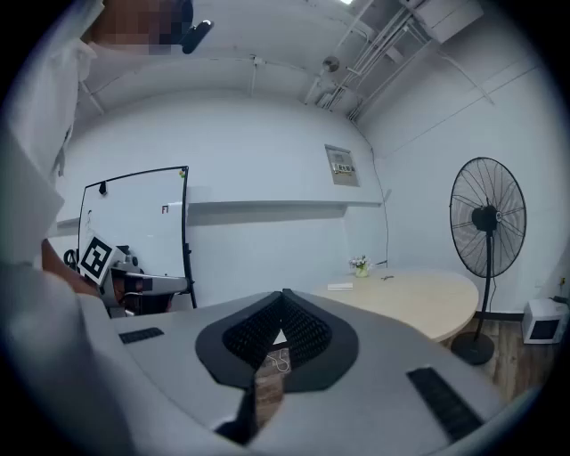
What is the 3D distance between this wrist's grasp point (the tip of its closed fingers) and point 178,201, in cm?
102.4

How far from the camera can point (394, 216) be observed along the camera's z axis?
153.8cm

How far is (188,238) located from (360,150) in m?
2.384

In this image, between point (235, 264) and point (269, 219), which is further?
point (269, 219)

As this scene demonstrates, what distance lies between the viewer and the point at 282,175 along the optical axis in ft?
4.023

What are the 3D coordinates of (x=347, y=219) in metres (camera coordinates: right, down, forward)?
(0.714, -0.074, 1.495)

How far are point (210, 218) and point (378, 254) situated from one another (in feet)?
6.420

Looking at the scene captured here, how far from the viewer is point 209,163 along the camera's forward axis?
103.7cm

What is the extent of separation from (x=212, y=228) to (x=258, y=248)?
0.455m

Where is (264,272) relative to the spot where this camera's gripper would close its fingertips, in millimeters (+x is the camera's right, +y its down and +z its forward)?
(-192, 380, 1086)

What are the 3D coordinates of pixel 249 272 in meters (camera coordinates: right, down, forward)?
(-0.330, 0.415, 1.153)

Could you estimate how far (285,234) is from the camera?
4.296 ft

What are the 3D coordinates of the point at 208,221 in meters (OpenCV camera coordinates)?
(-0.691, -0.041, 1.104)

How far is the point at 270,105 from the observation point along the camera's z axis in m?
1.348

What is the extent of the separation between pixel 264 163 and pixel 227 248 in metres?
0.850

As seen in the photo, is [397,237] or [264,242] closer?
[264,242]

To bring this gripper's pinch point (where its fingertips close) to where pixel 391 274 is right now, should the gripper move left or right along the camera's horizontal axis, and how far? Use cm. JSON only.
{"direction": "right", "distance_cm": 82.3}

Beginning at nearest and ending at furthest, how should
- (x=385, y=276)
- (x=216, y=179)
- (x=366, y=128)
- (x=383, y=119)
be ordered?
(x=385, y=276) < (x=216, y=179) < (x=383, y=119) < (x=366, y=128)

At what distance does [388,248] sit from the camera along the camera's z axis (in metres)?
1.630

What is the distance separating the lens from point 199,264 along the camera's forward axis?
1.027 metres

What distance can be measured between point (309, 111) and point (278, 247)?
184.3 centimetres

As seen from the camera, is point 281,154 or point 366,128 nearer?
point 281,154

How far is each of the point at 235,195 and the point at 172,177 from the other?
1.670 ft

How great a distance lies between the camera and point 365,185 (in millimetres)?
1570

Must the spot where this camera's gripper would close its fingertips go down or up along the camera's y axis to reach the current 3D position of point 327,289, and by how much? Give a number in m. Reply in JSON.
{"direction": "down", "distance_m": 0.380}

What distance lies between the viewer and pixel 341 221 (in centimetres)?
155.0

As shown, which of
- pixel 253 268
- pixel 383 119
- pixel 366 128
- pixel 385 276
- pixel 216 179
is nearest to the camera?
pixel 385 276
